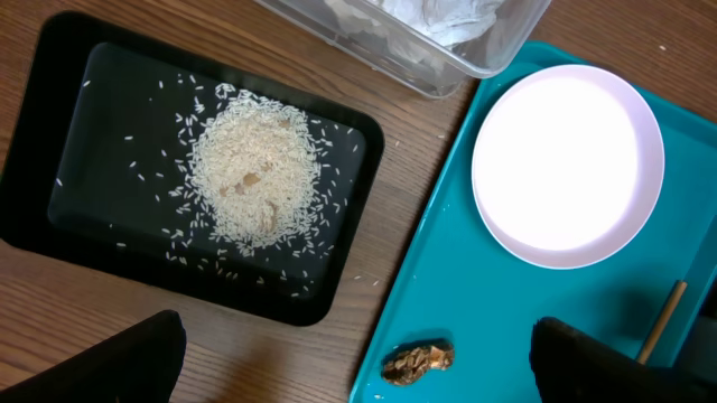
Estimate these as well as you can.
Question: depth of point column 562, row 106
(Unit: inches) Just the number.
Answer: 13.3

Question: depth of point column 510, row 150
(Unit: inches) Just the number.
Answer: 13.3

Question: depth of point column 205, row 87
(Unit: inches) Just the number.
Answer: 12.3

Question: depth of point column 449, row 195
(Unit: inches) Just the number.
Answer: 13.5

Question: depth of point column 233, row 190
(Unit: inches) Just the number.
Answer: 12.7

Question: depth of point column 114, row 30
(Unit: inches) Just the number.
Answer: 11.6

